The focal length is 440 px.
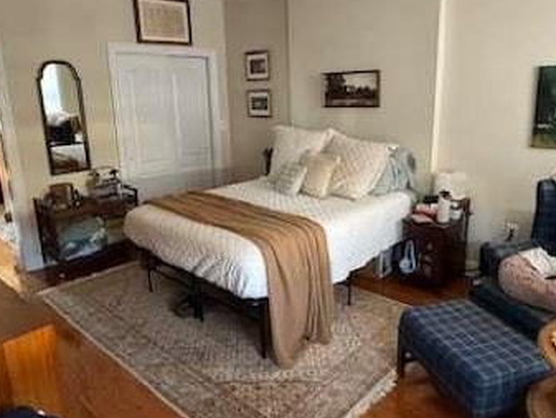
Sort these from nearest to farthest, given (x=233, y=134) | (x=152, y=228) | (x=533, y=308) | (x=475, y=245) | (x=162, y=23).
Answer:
(x=533, y=308), (x=152, y=228), (x=475, y=245), (x=162, y=23), (x=233, y=134)

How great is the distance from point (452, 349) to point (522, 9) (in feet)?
7.88

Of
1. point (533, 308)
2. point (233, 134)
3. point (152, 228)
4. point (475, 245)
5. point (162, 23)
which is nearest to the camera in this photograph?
point (533, 308)

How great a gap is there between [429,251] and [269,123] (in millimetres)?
2381

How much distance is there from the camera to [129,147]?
177 inches

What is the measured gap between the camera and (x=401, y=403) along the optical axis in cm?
217

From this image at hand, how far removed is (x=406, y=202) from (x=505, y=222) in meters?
0.75

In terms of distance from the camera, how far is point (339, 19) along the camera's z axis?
12.4 ft

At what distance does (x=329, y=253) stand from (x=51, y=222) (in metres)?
2.47

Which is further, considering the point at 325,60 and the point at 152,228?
the point at 325,60

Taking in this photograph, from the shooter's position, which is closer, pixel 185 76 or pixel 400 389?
pixel 400 389

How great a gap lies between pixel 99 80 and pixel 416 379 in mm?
3692

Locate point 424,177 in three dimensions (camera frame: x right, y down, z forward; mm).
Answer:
(1213, -267, 3532)

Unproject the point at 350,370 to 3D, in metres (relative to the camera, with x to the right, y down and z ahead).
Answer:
(0.40, 0.87, 2.41)

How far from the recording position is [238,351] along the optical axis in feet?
8.59

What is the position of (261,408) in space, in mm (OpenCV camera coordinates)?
(-75, 960, 2169)

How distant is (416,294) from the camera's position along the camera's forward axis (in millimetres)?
3244

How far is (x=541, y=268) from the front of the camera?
227cm

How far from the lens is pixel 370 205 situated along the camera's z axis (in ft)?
10.2

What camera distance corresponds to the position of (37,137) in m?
3.85

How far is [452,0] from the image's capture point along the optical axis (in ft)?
10.4

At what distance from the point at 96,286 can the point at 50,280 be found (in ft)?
1.71
